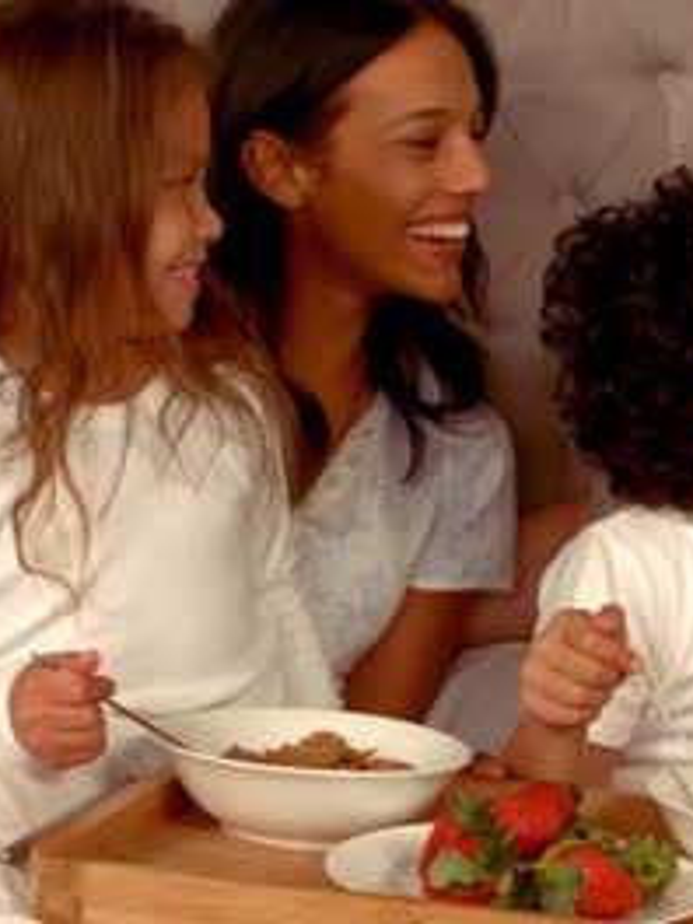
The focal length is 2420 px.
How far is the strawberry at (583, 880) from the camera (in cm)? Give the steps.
Edge pixels: (539, 883), (638, 884)
Real span ≈ 6.0 cm
Apparent span = √((638 - 539)² + (884 - 883)²) = 99 px
Depth = focal length · real span / apparent span = 2420 · 6.0 / 99 = 146.7 cm
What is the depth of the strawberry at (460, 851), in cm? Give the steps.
Edge pixels: (466, 799), (466, 904)
Real span ≈ 6.4 cm
Apparent span = 904 - 799 = 105 px
Depth = focal length · real span / apparent span = 2420 · 6.4 / 105 = 147.5 cm
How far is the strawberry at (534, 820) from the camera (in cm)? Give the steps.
Edge pixels: (506, 843), (570, 787)
Real span ≈ 5.3 cm
Apparent span = √((570 - 506)² + (843 - 787)²) = 85 px
Depth = focal length · real span / apparent span = 2420 · 5.3 / 85 = 150.9 cm
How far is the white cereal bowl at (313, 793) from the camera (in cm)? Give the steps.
Edge pixels: (164, 748), (470, 762)
Real span ≈ 20.5 cm
Apparent span = √((470 - 164)² + (762 - 748)²) = 306 px
Depth = focal length · real span / apparent span = 2420 · 20.5 / 306 = 162.1 cm
